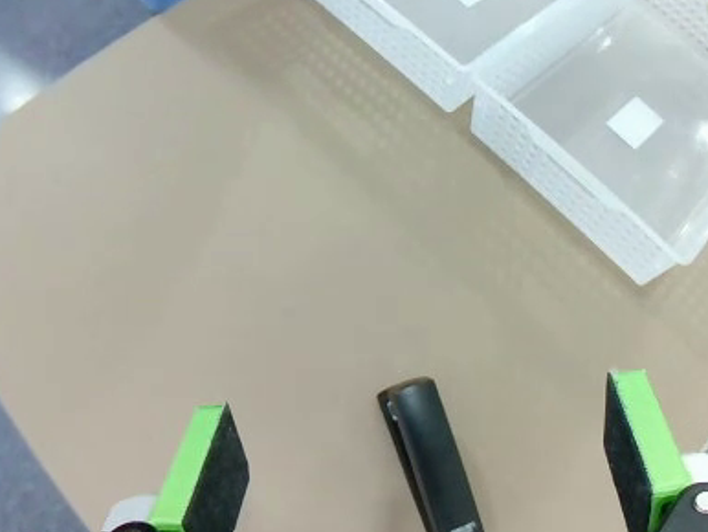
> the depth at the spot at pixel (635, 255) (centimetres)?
roughly 47.2 cm
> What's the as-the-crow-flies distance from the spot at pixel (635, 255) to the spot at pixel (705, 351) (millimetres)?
roughly 102 mm
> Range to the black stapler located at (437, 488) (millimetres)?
roughly 398 mm
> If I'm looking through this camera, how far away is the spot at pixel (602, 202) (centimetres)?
roughly 45.1 cm
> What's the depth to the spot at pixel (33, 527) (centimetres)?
roughly 118.6 cm
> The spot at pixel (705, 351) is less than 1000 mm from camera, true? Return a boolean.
true
